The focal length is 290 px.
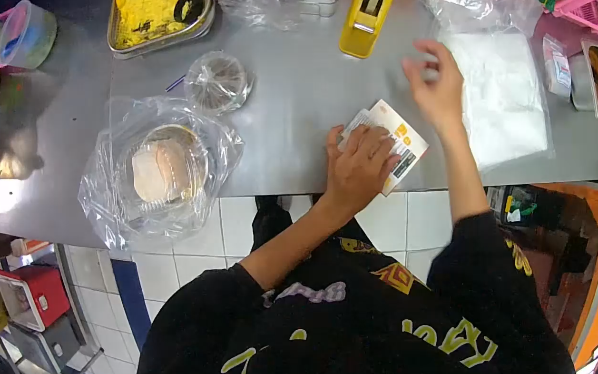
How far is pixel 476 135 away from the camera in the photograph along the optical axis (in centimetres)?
44.0

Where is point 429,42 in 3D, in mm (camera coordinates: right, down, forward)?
(167, -192, 325)

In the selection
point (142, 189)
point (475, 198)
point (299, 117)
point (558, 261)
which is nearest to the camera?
point (475, 198)

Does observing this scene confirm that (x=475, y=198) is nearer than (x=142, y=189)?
Yes

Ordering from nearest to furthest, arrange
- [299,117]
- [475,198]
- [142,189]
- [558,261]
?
[475,198], [142,189], [299,117], [558,261]

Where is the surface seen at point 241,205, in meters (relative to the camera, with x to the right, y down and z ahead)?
(-0.265, 0.084, 1.332)

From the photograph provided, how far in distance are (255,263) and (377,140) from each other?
234 mm

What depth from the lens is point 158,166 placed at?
363 millimetres

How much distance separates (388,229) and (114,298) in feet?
5.559

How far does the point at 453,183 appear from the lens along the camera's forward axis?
1.090 ft

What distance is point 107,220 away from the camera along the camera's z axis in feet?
1.055

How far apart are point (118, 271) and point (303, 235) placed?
160.4 centimetres

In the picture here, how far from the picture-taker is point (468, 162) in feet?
1.021

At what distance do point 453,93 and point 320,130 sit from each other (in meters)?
0.230

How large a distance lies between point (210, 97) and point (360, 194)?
0.784 ft

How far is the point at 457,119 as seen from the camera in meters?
0.311

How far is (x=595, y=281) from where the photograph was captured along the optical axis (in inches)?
20.26

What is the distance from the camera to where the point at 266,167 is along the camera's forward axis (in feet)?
1.602

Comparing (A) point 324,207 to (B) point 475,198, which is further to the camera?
(A) point 324,207

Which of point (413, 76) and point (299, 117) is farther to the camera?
point (299, 117)

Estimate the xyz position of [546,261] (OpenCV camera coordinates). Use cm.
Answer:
(105.1, 33.2, 89.4)

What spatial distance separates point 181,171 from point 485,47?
1.791 feet

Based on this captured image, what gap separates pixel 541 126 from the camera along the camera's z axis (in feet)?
1.401
